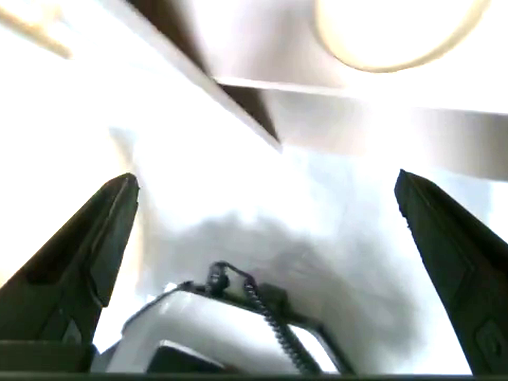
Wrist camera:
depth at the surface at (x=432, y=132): 63 cm
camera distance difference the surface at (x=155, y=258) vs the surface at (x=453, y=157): 33 cm
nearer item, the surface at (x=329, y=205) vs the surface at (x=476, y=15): The surface at (x=476, y=15)
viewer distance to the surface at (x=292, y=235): 81 cm
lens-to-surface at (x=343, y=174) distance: 76 cm
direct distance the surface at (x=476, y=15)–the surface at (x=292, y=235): 57 cm
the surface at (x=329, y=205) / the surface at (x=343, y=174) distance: 8 cm
